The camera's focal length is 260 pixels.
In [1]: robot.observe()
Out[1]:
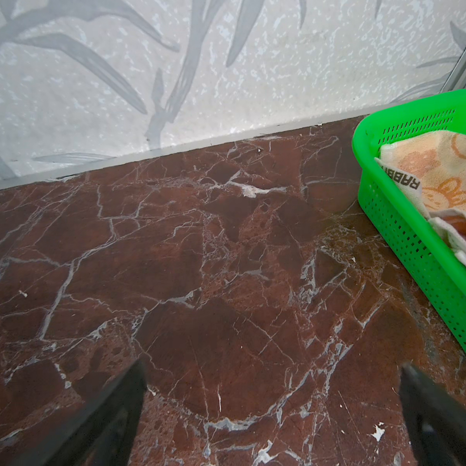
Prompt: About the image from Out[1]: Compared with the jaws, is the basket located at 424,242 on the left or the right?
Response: right

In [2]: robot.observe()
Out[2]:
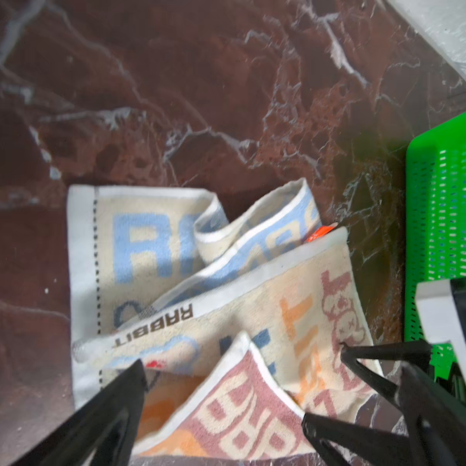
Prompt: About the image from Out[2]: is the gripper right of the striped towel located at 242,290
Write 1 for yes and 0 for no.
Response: 1

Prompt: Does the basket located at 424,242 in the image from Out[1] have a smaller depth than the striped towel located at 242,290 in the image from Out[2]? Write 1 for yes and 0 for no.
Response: 0

